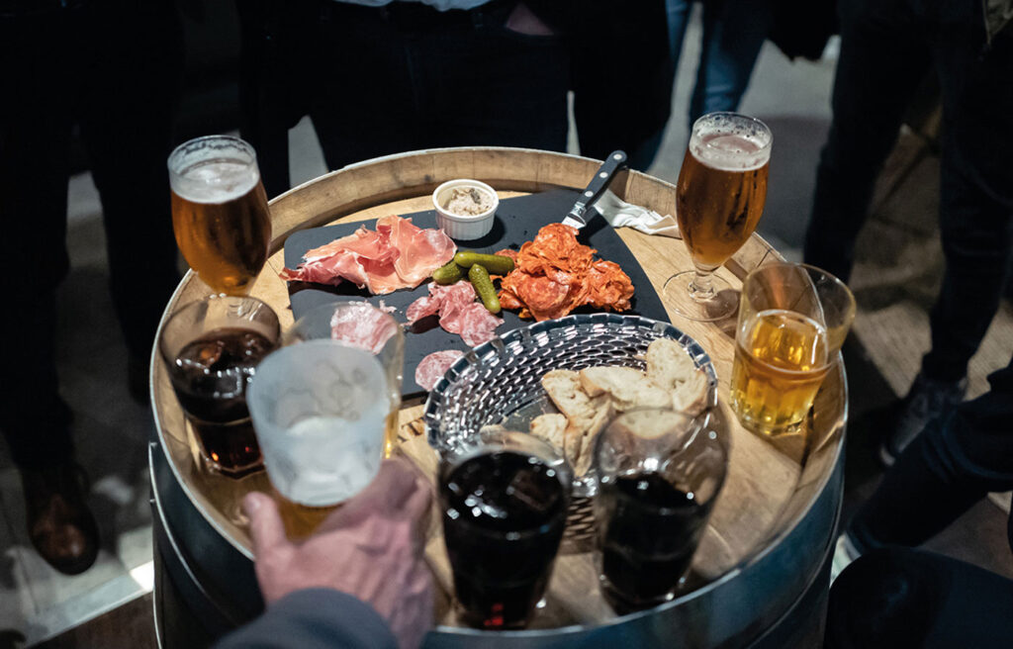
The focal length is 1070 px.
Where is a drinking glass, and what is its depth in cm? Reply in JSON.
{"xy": [718, 208], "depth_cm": 91.4}
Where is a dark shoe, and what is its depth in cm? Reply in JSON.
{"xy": [60, 517], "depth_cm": 132.7}
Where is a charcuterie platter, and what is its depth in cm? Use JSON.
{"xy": [501, 238], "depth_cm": 105.0}
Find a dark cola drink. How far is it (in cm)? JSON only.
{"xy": [503, 533], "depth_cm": 67.9}
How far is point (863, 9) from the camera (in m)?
1.366
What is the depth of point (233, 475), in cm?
82.2
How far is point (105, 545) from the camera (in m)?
1.342
